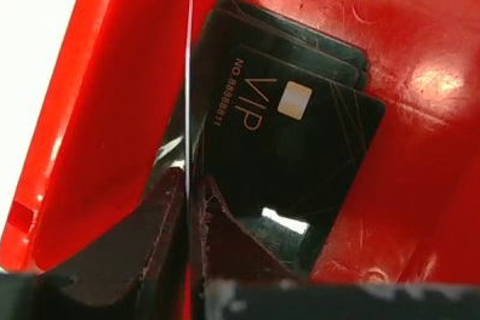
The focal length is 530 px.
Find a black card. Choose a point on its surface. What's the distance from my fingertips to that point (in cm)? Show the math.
Where the fingertips would meet: at (189, 182), depth ≈ 14.9 cm
Black card: at (291, 125), depth ≈ 17.6 cm
Ahead = object depth - fingertip depth = 17.6 - 14.9 = 2.7 cm
Right of the fingertips ≈ 3.3 cm
Down from the fingertips ≈ -1.6 cm
Distance = √(ahead² + right² + down²) = √(2.7² + 3.3² + (-1.6)²) = 4.6 cm
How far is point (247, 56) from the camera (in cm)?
17.6
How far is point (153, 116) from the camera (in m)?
0.174
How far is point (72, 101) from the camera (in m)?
0.125
